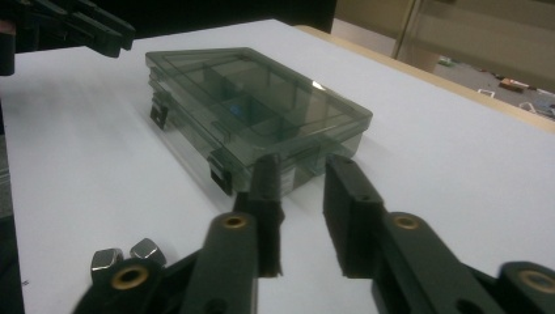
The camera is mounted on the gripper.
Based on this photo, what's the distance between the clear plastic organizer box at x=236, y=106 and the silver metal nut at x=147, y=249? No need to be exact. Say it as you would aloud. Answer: Six inches.
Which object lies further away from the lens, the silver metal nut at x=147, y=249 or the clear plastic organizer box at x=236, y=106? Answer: The clear plastic organizer box.
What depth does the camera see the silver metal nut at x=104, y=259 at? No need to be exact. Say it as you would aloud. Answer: Six inches.
